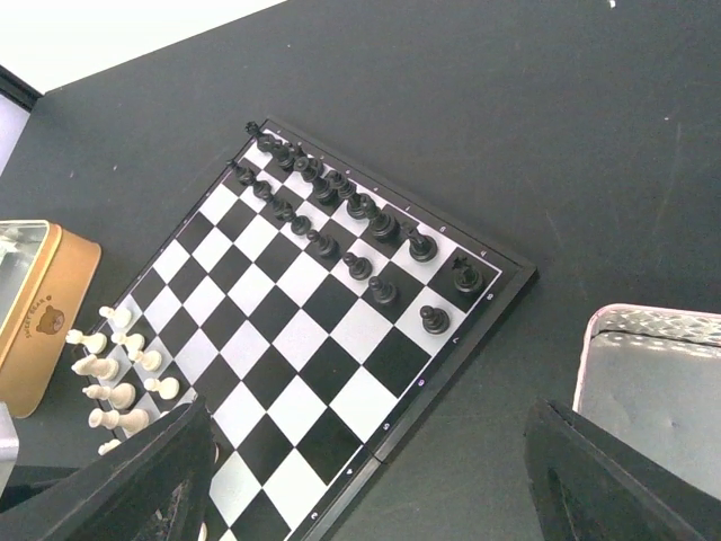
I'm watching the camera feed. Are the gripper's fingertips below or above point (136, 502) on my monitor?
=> Above.
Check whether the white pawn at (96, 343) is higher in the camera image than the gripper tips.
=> Yes.
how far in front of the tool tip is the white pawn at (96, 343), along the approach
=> 23.2 centimetres.
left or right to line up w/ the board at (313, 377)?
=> Left.
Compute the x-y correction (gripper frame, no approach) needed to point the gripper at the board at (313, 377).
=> 3.2 centimetres left / 11.1 centimetres down.
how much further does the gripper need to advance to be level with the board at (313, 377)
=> 15.1 centimetres.
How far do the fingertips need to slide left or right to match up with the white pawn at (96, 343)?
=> 22.8 centimetres left.
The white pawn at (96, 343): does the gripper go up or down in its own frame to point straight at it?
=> Down.
